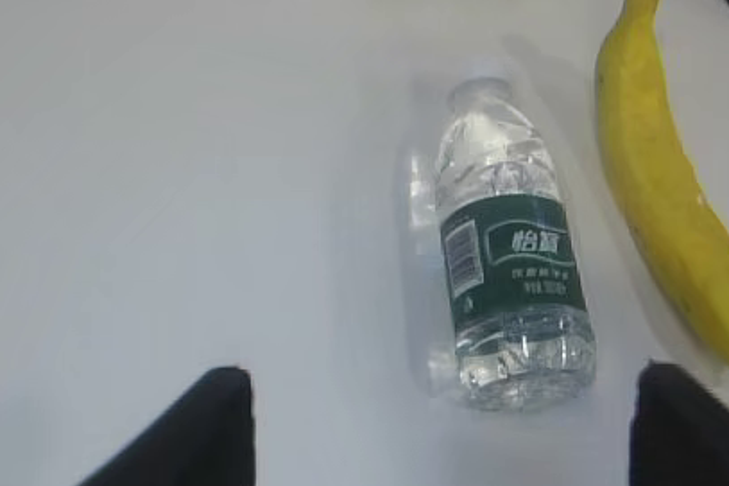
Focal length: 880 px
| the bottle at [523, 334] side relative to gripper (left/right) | Right. |
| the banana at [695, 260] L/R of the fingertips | Right. |
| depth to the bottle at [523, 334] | 357 mm. |
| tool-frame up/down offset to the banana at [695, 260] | Down by 102 mm. |
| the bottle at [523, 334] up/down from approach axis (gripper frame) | Down by 108 mm. |
